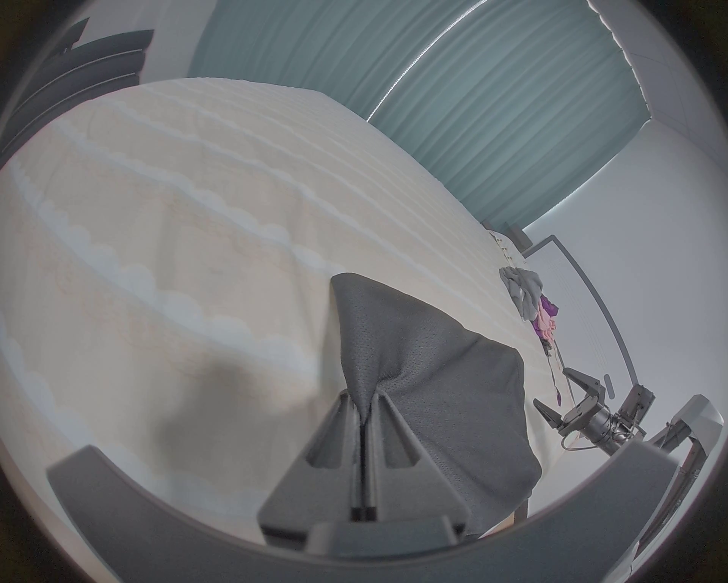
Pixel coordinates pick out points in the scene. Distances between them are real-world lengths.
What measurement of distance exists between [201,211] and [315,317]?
0.106 m

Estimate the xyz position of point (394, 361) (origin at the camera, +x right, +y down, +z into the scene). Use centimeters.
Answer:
(2.0, 4.5, 12.3)

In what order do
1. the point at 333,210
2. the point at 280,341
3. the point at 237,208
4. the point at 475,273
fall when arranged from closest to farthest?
the point at 280,341
the point at 237,208
the point at 333,210
the point at 475,273

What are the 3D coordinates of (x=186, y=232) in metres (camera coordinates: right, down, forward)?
(-0.105, -0.035, 0.090)

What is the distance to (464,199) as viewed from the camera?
4.960ft

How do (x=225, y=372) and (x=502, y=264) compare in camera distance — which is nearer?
(x=225, y=372)

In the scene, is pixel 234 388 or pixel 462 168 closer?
pixel 234 388

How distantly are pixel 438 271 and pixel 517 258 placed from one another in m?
1.264

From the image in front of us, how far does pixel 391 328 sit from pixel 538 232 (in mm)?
2108

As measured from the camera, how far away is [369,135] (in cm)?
62.2

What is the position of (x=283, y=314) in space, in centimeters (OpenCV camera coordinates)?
(-4.7, 1.4, 11.2)

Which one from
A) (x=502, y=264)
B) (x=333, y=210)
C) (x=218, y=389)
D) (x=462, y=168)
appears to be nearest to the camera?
(x=218, y=389)

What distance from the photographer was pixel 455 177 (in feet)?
4.520

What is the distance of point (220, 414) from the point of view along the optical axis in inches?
2.55

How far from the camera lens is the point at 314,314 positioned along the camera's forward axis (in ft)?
0.409

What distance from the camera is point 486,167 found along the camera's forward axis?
1254mm

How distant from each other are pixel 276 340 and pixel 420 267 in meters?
0.200

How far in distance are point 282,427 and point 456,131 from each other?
1.747m

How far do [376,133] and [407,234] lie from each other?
34.42 inches

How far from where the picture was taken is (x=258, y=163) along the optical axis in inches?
6.37

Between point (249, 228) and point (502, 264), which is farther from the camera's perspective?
point (502, 264)

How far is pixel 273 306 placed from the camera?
4.33 inches

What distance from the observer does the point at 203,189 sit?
0.359ft
